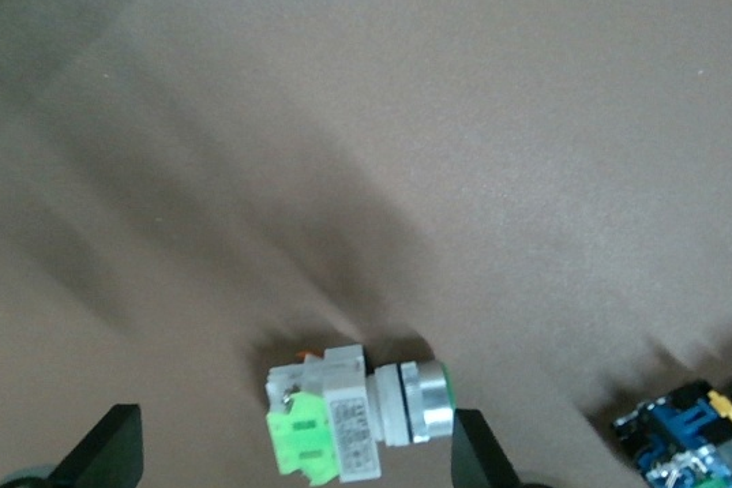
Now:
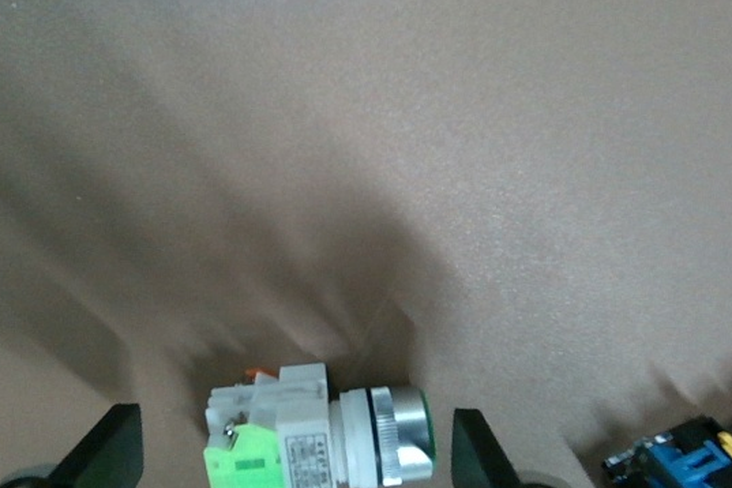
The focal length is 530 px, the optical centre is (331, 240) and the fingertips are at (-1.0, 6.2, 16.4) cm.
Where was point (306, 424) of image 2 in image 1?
[348, 390]
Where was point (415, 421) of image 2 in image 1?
[437, 388]
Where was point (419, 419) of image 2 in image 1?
[440, 386]
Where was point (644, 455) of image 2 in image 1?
[646, 416]
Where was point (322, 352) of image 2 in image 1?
[358, 335]
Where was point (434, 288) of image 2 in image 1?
[449, 278]
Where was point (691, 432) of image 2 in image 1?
[688, 394]
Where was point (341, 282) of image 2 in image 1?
[370, 277]
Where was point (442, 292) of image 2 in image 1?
[456, 281]
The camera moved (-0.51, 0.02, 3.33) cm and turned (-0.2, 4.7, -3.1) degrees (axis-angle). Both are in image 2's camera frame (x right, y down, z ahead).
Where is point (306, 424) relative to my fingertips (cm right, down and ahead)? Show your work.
Match in image 1: (348, 390)
Lens distortion: small
Corrected for the turn = (348, 390) rotated by (0.2, -4.7, 3.1) degrees = (296, 388)
Parallax in y = 388 - 424 = -36 px
Pixels from centre = 388 - 240 = 148 px
Depth = (focal length · move down - pixels from centre · move ahead) / parallax = (530 · 0.02 - 148 · 3.33) / (-36) = (10.6 - 492.84) / (-36) = -482.24 / (-36) = 13.4 cm
Right of the camera = (x - centre x) · depth / focal length = (306 - 331) · 13.4 / 530 = -0.6 cm
Down from the camera = (y - centre y) · depth / focal length = (424 - 240) · 13.4 / 530 = 4.7 cm
From the fingertips = (right, down, depth) - fingertips = (-0.6, 4.7, 13.4) - (-1.0, 6.2, 16.4) = (0.4, -1.5, -3.0) cm
Between the fingers? maybe
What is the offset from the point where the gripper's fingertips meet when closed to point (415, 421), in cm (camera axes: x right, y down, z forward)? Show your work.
Match in image 1: (437, 388)
Lens distortion: small
Corrected for the turn = (437, 388) rotated by (0.2, -4.7, 3.1) degrees = (384, 388)
Parallax in y = 388 - 421 = -33 px
Pixels from centre = 388 - 240 = 148 px
Depth = (focal length · move down - pixels from centre · move ahead) / parallax = (530 · 0.02 - 148 · 3.33) / (-33) = (10.6 - 492.84) / (-33) = -482.24 / (-33) = 14.6 cm
Right of the camera = (x - centre x) · depth / focal length = (415 - 331) · 14.6 / 530 = 2.3 cm
Down from the camera = (y - centre y) · depth / focal length = (421 - 240) · 14.6 / 530 = 5.0 cm
From the fingertips = (right, down, depth) - fingertips = (2.3, 5.0, 14.6) - (-1.0, 6.2, 16.4) = (3.3, -1.2, -1.8) cm
Between the fingers? maybe
